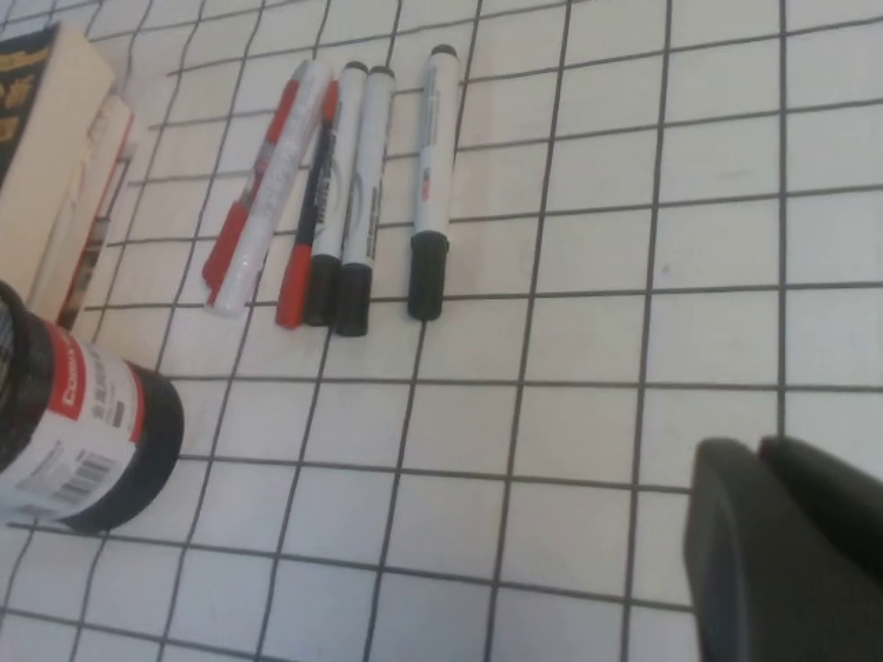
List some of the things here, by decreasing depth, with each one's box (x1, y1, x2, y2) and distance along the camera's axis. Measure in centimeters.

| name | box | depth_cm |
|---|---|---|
| thick book | [26, 95, 132, 321] | 48.1 |
| thick book | [0, 23, 113, 297] | 46.1 |
| red pen | [201, 79, 299, 305] | 41.9 |
| black whiteboard marker | [335, 66, 396, 337] | 39.6 |
| red pen | [276, 81, 338, 328] | 39.3 |
| black whiteboard marker | [304, 62, 367, 325] | 38.3 |
| black whiteboard marker | [408, 46, 459, 320] | 36.8 |

